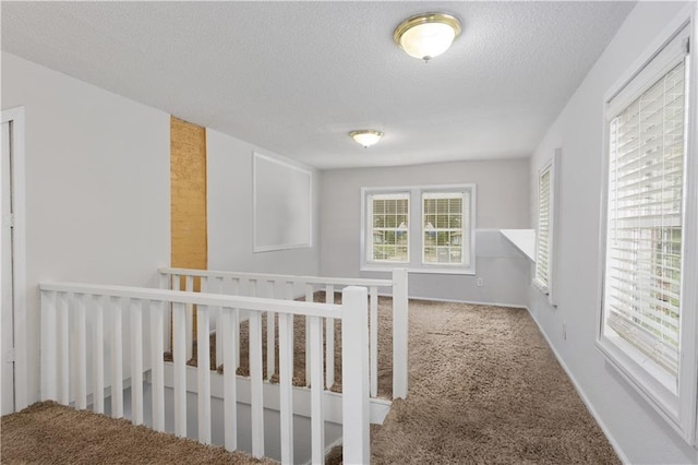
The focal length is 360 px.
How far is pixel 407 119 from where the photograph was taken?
136 inches

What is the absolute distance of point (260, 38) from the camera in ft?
6.47

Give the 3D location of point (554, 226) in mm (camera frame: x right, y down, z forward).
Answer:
(1811, -53, 3199)

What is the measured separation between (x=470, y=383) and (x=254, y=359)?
1744 millimetres

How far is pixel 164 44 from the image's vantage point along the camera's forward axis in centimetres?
204

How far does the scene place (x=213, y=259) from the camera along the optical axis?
12.6 ft

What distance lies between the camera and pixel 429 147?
4.66 m

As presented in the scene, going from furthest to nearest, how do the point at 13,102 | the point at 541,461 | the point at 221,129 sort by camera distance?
the point at 221,129 → the point at 13,102 → the point at 541,461

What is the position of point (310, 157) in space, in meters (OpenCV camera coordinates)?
(-0.57, -1.10, 5.36)

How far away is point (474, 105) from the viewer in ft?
9.98

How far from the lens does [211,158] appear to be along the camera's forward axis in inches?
150

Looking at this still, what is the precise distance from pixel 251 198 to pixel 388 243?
8.58ft

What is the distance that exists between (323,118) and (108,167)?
1.82m

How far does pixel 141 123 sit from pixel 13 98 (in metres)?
0.91

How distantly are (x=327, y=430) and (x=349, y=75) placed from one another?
2.53 metres

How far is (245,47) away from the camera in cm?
207

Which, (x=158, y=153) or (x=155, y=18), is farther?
(x=158, y=153)

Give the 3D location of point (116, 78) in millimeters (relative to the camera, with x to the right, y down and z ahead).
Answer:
(-1602, -1062, 2498)

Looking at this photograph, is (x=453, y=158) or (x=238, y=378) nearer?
(x=238, y=378)

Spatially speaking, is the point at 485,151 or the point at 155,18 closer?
the point at 155,18

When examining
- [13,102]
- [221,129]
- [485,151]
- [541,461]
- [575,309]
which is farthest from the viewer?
[485,151]

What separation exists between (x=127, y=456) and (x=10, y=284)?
4.45ft

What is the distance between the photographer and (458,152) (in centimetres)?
491
